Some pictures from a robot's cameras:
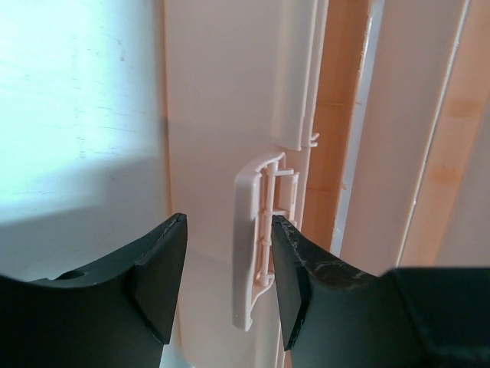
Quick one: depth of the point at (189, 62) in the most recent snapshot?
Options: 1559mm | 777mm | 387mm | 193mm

193mm

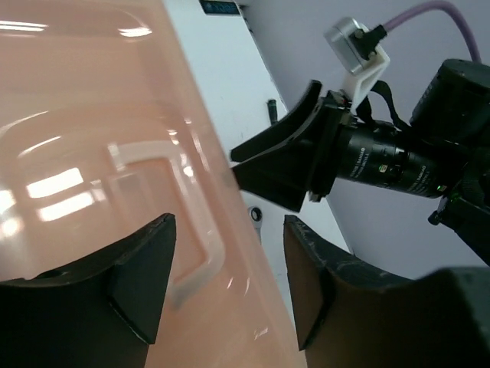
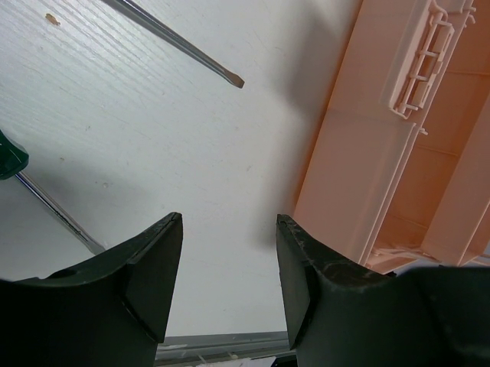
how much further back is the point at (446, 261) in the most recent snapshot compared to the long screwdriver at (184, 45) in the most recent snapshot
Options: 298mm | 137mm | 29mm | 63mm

137mm

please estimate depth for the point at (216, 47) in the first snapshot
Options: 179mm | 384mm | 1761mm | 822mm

179mm

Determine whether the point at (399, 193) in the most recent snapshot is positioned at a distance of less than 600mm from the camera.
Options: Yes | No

Yes

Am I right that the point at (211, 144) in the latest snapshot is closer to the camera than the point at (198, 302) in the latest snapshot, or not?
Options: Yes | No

Yes

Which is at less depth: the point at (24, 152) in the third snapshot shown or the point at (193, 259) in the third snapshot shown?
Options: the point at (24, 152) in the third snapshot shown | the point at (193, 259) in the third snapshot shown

the point at (24, 152) in the third snapshot shown

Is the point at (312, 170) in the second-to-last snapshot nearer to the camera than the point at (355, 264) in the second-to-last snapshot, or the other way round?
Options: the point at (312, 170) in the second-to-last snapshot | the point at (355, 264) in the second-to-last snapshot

the point at (355, 264) in the second-to-last snapshot

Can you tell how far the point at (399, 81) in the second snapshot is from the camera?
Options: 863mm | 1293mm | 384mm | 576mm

576mm

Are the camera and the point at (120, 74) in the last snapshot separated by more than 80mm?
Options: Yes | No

Yes

